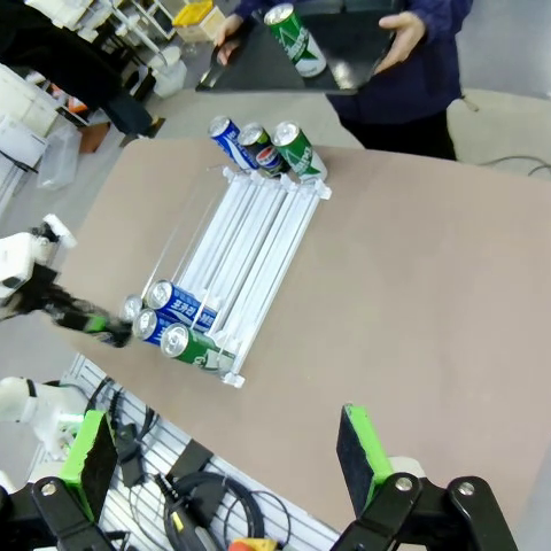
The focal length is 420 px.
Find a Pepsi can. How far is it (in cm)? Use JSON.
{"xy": [223, 131], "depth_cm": 75.1}
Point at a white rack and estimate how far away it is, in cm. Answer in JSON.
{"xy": [235, 258], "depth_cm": 77.7}
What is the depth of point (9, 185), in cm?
382.4
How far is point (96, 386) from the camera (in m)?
1.079
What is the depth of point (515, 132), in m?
1.402
